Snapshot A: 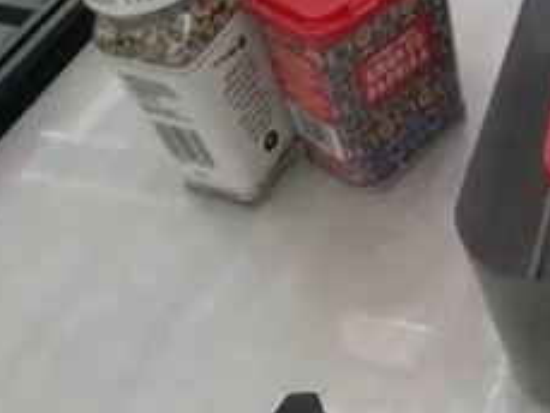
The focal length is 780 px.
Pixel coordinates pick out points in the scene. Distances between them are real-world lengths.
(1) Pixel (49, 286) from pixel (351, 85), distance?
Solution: 6.4 in.
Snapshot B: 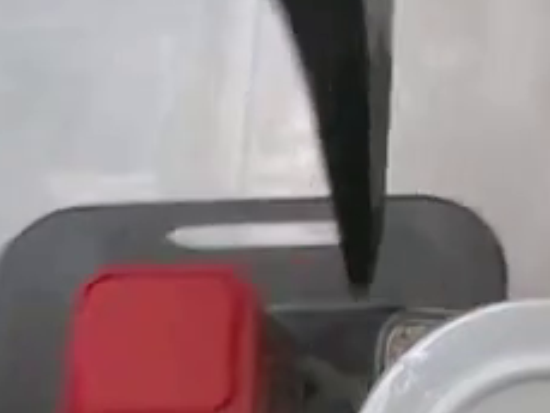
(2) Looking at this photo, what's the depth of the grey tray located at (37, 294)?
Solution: 8.7 in.
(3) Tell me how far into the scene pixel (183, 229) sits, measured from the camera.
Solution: 8.1 in.
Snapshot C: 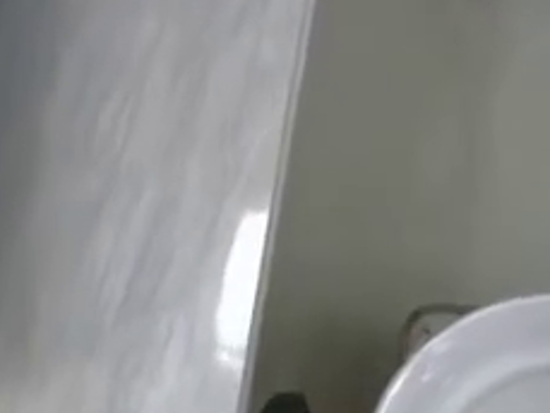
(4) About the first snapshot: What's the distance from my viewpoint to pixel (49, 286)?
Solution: 14.6 in.
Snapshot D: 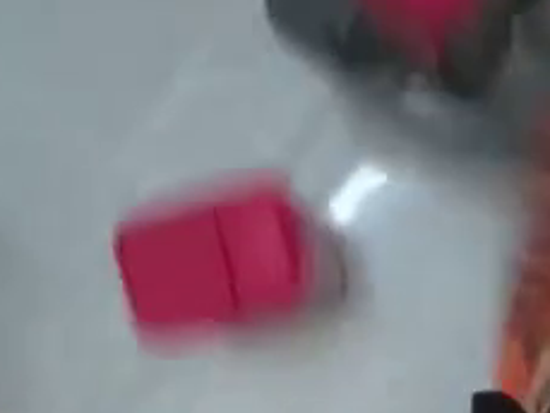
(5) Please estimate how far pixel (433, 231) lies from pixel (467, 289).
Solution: 1.2 in.
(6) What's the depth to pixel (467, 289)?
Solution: 13.1 in.
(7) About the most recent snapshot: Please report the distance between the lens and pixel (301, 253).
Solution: 10.7 in.
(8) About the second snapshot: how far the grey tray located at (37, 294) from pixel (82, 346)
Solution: 1.7 in.
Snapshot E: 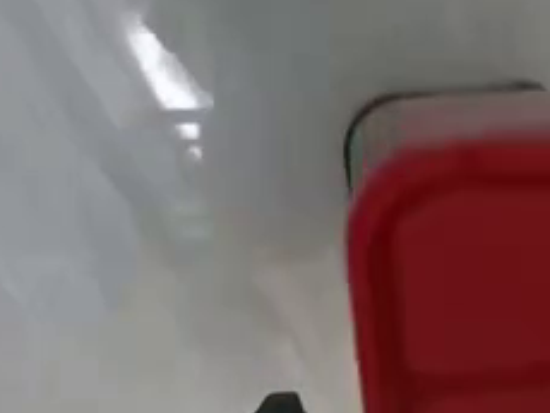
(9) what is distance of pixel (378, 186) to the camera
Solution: 3.1 in.
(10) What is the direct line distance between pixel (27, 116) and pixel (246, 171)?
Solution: 1.6 in.
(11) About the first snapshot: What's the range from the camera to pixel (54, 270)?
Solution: 14.9 in.
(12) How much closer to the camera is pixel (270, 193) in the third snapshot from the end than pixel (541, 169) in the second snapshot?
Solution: 3.9 in.
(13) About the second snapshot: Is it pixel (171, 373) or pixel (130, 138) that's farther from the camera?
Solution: Pixel (130, 138).
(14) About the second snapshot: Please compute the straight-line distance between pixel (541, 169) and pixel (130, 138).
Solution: 5.8 in.
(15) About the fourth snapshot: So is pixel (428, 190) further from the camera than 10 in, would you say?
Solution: Yes.
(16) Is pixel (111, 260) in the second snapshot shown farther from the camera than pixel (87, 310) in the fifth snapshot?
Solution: Yes.
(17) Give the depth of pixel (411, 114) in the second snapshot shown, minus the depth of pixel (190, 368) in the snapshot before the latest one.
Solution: -2.7 in.
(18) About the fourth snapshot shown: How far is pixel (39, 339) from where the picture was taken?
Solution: 14.8 in.
